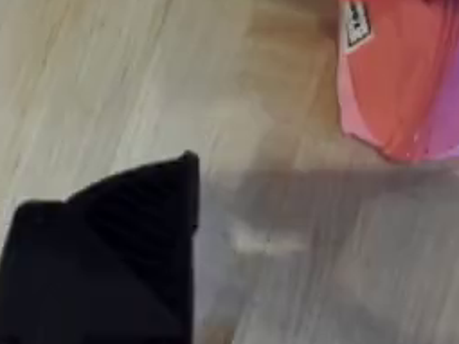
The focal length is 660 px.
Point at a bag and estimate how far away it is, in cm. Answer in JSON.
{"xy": [454, 24], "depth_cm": 25.1}
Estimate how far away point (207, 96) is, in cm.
35.1
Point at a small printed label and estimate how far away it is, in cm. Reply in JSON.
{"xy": [359, 31], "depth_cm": 29.9}
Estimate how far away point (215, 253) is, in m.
0.335
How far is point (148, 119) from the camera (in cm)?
35.3
